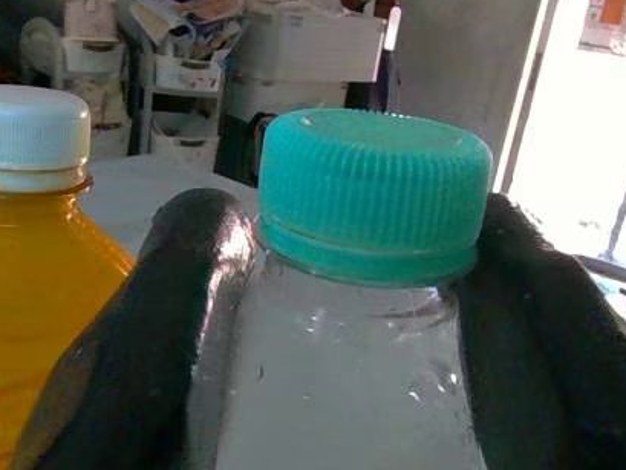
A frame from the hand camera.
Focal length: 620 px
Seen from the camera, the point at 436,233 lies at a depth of 7 centimetres.
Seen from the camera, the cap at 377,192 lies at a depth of 7 centimetres.
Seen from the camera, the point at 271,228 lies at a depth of 8 centimetres.
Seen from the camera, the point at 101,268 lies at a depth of 14 centimetres.
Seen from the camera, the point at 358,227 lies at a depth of 7 centimetres.
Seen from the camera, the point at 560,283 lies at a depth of 7 centimetres.
